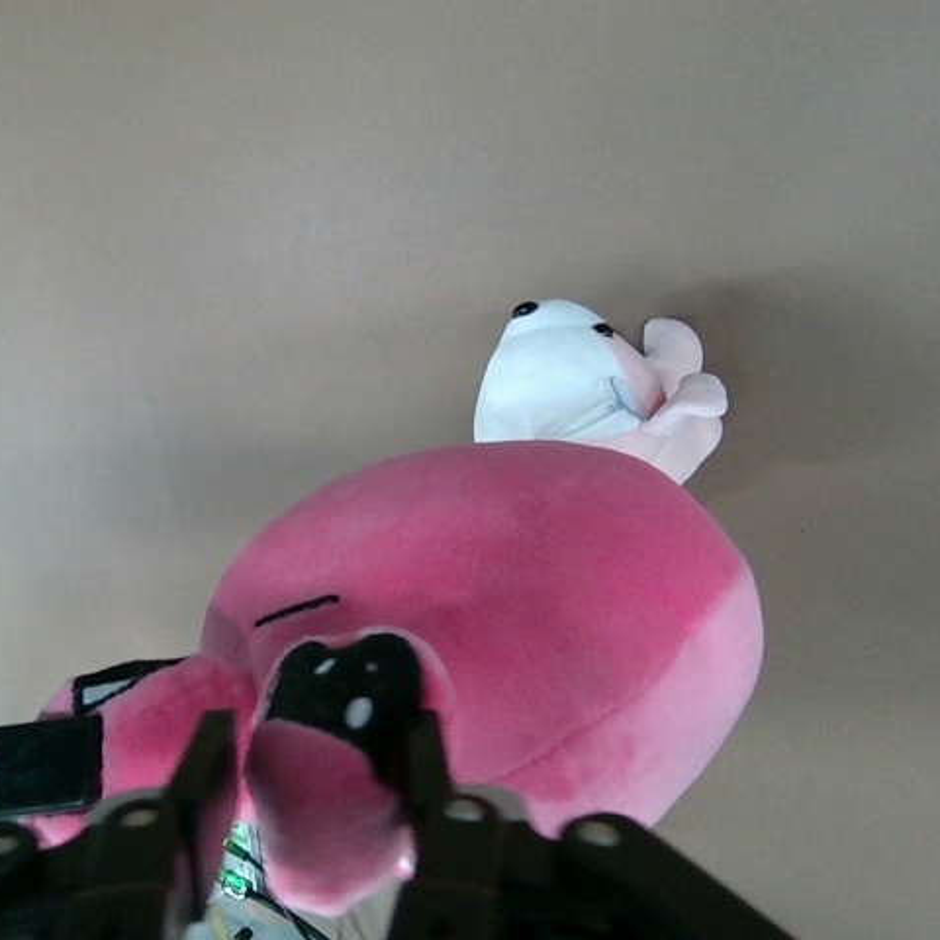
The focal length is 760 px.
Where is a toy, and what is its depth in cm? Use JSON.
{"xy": [564, 380], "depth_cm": 38.2}
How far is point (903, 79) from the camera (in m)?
0.390
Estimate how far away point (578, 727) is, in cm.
16.5
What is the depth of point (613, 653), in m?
0.174
